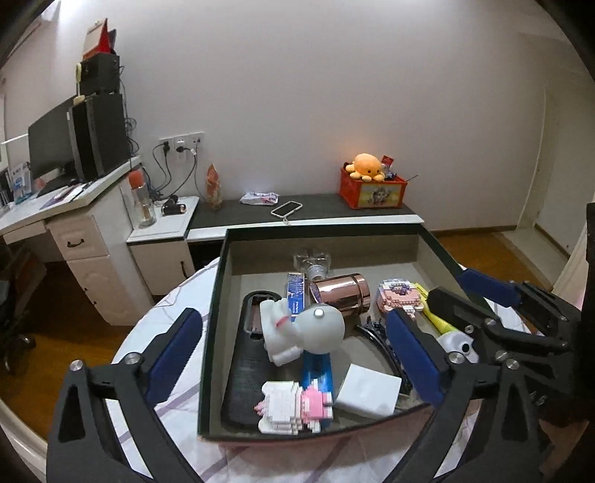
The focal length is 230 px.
### Range to pixel (215, 189) in inches? Leave out the unit.
41.2

### Depth reading at the dark-rimmed pink storage box seen at (214, 316) in inches? Leave out the unit.
7.0

### Which of these two is further from the camera: pixel (138, 310), pixel (376, 355)?
pixel (138, 310)

### Given pixel (207, 246) and the rose-gold metal canister seen at (340, 293), return the one farther from the camera.
pixel (207, 246)

### Ranking pixel (301, 421) and pixel (352, 214) by distance from the camera, which comes out farther?
pixel (352, 214)

### What's the range from the camera to pixel (377, 261) in inches? Leave out the unit.
12.0

### In three-dimensional space, how far apart are the rose-gold metal canister seen at (340, 293) and the dark-rimmed pink storage box seen at (214, 316) in inches? Leave out the unit.
4.5

